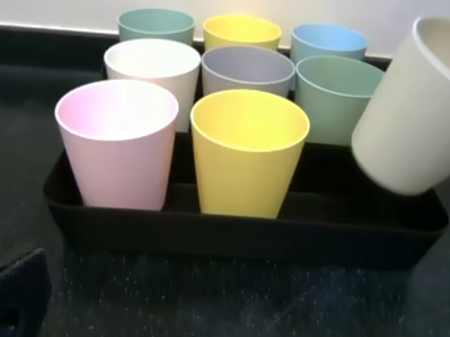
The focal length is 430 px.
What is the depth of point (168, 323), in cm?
24.3
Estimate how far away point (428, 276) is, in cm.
28.8
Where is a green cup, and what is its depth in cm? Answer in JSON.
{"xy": [337, 80], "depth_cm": 37.0}
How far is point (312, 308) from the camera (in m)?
0.26
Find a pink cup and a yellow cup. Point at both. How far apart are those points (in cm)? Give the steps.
Pink cup: pixel (116, 113), depth: about 29.5 cm
Yellow cup: pixel (251, 125), depth: about 30.3 cm
Gap across the image: about 9.4 cm
Depth gap = 30.3 - 29.5 = 0.8 cm
Straight-line distance = sqrt(gap across the image^2 + depth gap^2) = sqrt(9.4^2 + 0.8^2) = 9.4 cm
